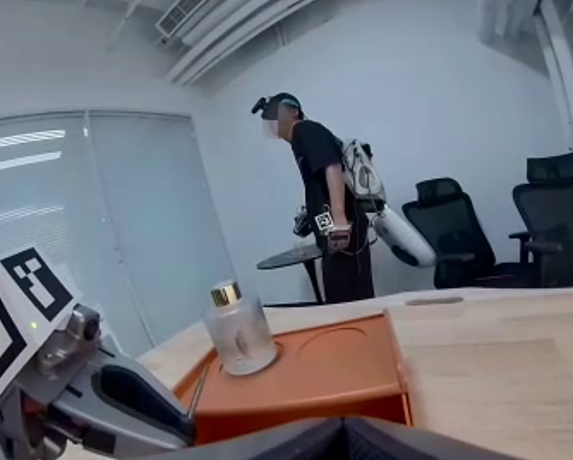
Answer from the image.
**Estimate how far from the lens the surface at (373, 100) is. Answer in a sentence.**
Measured from the camera, the surface at (373, 100) is 191 cm away.

**which one closer to camera, the surface at (352, 165) or the container at (304, 366)? Answer in a sentence. If something is missing from the image, reply skip.**
Weighing the surface at (352, 165) against the container at (304, 366) for camera distance, the nearer is the container at (304, 366).

